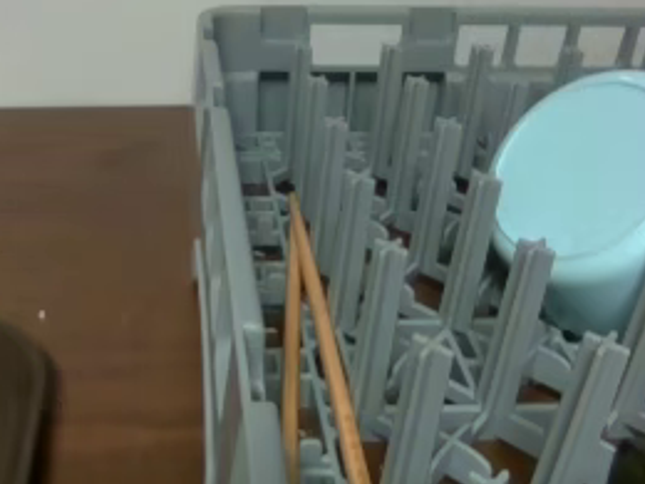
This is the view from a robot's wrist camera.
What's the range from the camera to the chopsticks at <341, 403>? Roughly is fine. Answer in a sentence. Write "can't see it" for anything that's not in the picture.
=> It's 32 cm away.
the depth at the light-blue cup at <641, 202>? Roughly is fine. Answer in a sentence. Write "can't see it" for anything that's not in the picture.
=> It's roughly 33 cm from the lens.
